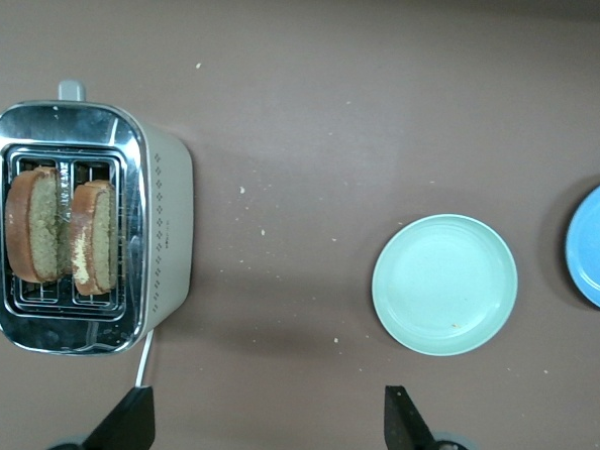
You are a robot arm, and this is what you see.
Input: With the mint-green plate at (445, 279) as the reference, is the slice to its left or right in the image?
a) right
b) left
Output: b
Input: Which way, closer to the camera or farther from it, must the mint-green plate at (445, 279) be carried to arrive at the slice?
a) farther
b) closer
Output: b
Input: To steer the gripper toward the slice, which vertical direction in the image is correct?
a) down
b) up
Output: b
